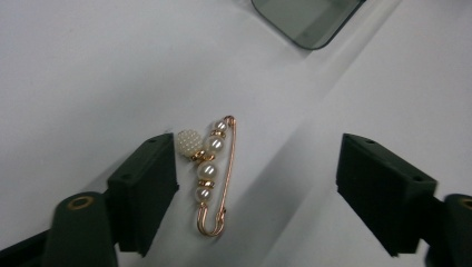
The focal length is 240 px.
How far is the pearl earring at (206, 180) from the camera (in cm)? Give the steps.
True span ≈ 4.4 cm
Edge pixels: (206, 138), (206, 235)
Apparent span = 235 - 138 = 97 px
Distance = focal length · true span / apparent span = 240 · 4.4 / 97 = 10.9 cm
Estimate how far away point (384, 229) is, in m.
0.071
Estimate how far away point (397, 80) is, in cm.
16.8
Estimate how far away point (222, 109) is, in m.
0.128
